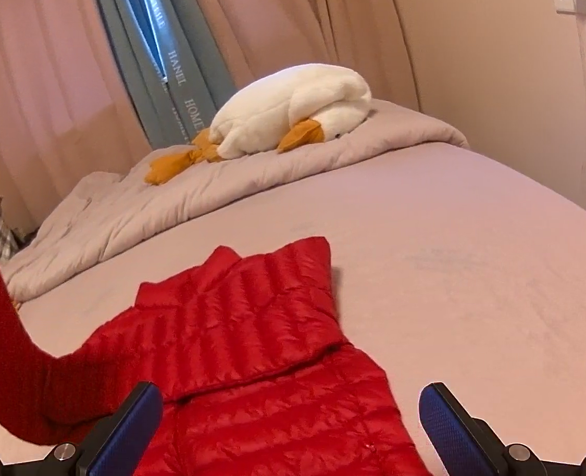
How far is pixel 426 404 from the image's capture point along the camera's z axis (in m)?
0.097

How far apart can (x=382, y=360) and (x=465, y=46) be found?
124.3cm

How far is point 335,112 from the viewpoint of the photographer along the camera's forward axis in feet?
2.689

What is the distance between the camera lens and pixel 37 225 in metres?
1.315

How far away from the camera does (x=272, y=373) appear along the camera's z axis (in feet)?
0.930

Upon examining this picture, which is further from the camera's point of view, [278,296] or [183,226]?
[183,226]

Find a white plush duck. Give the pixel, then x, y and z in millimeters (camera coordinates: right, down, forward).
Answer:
(293, 109), at (2, -342, 800)

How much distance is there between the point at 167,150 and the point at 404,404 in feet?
4.520

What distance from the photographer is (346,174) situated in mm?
733

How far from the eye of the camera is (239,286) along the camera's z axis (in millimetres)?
406

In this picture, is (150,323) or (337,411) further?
(150,323)

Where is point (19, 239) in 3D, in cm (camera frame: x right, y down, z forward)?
(-133.5, -6.7, 115.6)

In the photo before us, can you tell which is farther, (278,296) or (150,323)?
(150,323)

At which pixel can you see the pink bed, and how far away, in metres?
[527, 270], 0.327 metres

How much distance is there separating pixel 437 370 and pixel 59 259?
96.6 centimetres

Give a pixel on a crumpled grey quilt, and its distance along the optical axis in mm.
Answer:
(199,187), 787 mm

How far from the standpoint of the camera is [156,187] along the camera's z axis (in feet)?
3.226

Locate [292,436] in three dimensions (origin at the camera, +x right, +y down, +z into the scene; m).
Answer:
(0.000, 0.161, 0.227)

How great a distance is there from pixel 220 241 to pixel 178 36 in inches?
42.72

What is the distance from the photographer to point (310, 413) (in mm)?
240
